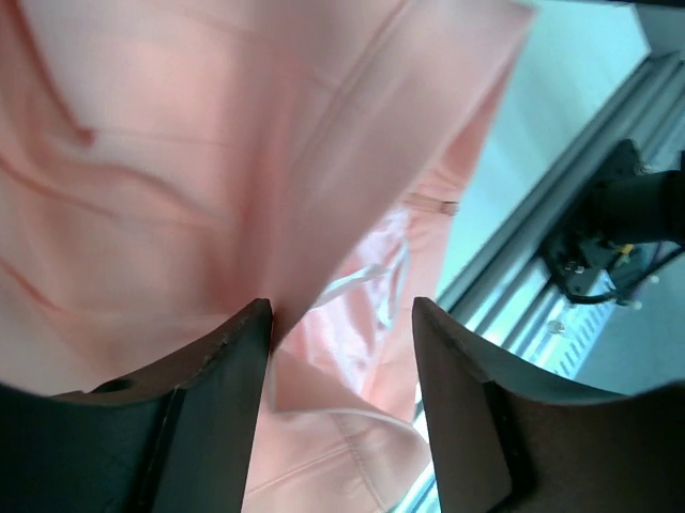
Which is closer to the camera if you compare the point at (457, 400) and the black bracket at pixel (621, 224)? Tell me briefly.
Looks like the point at (457, 400).
Which is nearest the camera out of the metal rail at pixel (514, 289) and the point at (326, 180)? Tell me briefly.
Pretty sure it's the point at (326, 180).
Along the viewing direction, how far away is the point at (394, 60)? Tell me briefly.
Maybe 6.2 in.
I need to know which is nearer the camera, the point at (382, 180) or the point at (546, 234). Tell me briefly.
Closer: the point at (382, 180)
Let me know the depth of the point at (234, 481). Tell me briefly.
Close to 4.1 in.
